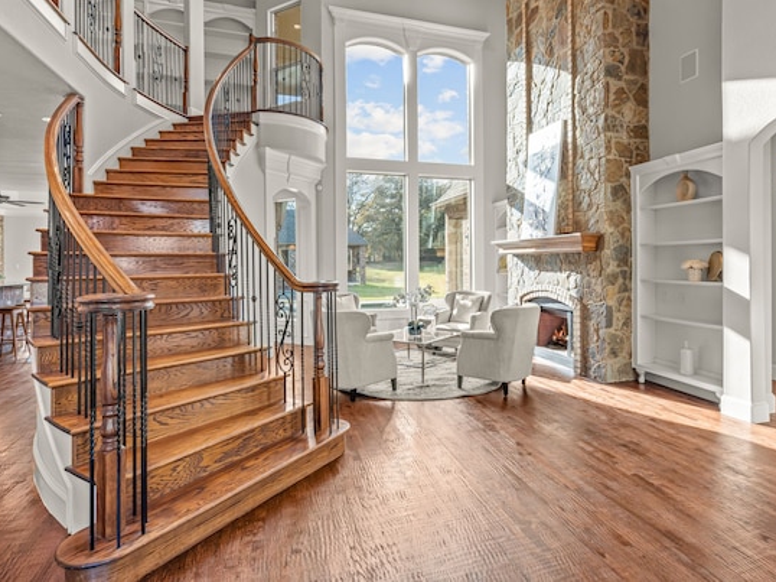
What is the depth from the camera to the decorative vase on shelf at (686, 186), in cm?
495.7
